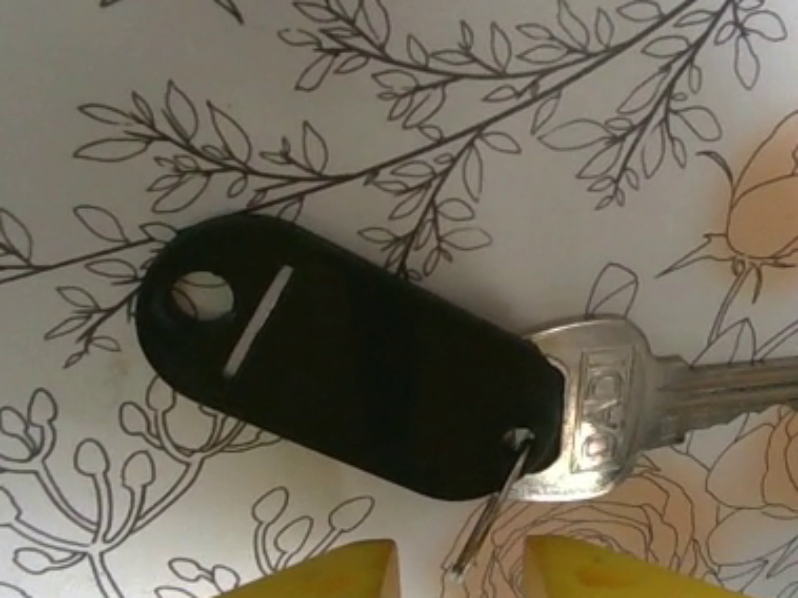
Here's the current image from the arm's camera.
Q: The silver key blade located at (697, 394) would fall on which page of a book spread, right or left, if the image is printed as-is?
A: right
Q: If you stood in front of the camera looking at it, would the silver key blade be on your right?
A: no
